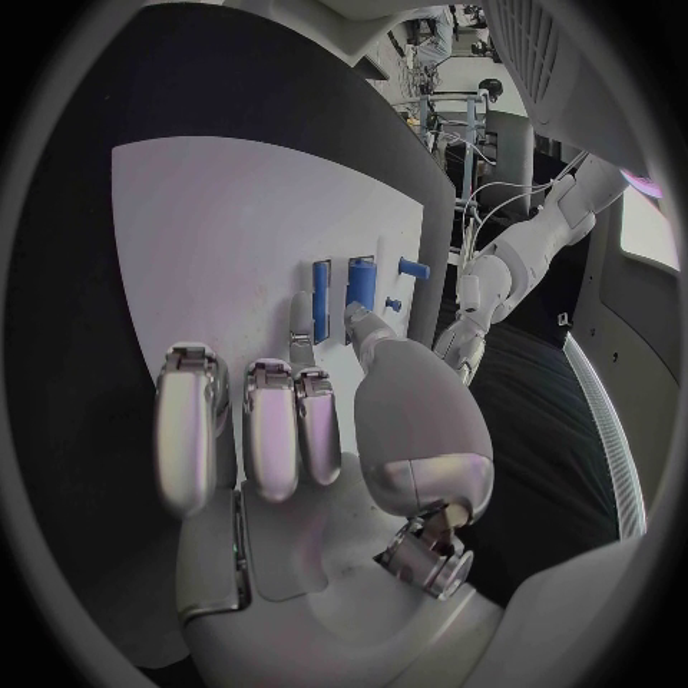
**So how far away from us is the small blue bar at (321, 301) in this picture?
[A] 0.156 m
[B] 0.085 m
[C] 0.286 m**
[A] 0.156 m

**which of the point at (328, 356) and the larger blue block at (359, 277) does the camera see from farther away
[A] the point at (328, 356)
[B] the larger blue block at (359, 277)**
[A] the point at (328, 356)

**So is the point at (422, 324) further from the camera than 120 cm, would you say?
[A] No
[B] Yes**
[A] No

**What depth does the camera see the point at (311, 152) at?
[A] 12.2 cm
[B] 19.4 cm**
[A] 12.2 cm

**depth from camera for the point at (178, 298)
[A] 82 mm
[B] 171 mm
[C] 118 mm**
[A] 82 mm

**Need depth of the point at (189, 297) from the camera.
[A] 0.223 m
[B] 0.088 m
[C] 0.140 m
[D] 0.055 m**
[B] 0.088 m

